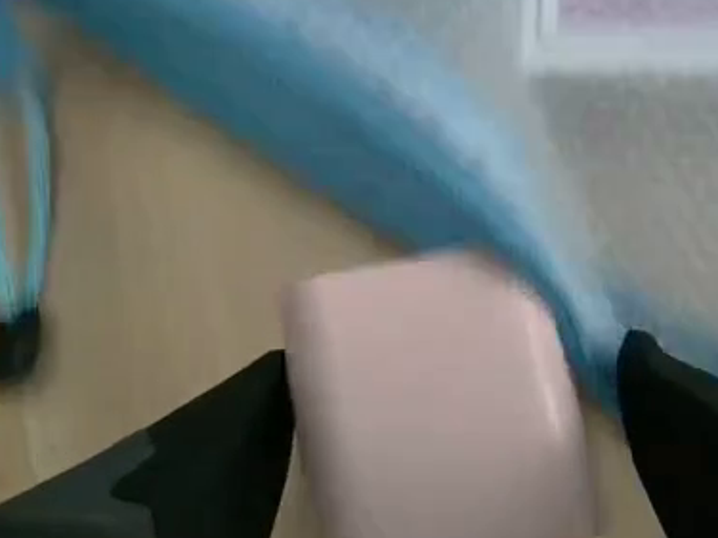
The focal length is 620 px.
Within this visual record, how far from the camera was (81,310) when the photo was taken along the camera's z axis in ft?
0.396

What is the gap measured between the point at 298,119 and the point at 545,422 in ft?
0.226

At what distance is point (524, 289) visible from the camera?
0.097 meters

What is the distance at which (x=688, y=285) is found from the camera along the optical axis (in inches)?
3.78

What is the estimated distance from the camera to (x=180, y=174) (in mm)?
122

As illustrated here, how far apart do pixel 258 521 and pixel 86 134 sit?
8.5cm

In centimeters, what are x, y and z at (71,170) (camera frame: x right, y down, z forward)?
(-5.7, -2.0, 12.7)

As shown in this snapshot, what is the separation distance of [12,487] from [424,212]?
0.090m

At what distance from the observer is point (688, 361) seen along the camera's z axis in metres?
0.094

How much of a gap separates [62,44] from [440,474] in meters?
0.116

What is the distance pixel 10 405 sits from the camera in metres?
0.120

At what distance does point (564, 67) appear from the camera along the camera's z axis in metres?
0.108

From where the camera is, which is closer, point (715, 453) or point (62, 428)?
point (715, 453)

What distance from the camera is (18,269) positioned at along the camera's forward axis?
125mm

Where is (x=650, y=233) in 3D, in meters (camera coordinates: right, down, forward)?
(0.048, -0.006, 0.099)

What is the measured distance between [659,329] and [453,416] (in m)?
0.037

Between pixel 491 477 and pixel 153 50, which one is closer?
pixel 491 477

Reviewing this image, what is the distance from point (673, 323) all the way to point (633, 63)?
46mm

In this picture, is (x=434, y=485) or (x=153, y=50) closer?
(x=434, y=485)

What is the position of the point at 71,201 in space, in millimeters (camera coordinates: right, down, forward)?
(-56, -13, 126)

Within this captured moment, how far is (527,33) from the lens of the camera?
0.110m
